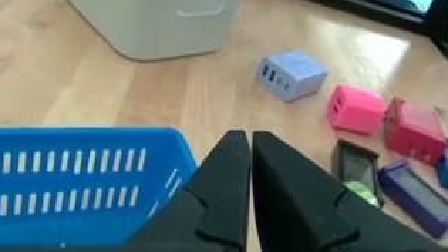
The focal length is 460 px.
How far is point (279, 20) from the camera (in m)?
0.634
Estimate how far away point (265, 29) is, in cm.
58.7
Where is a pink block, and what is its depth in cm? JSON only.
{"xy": [354, 111], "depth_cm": 41.6}
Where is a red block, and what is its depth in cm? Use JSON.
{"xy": [416, 137], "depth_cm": 41.0}
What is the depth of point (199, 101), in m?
0.404
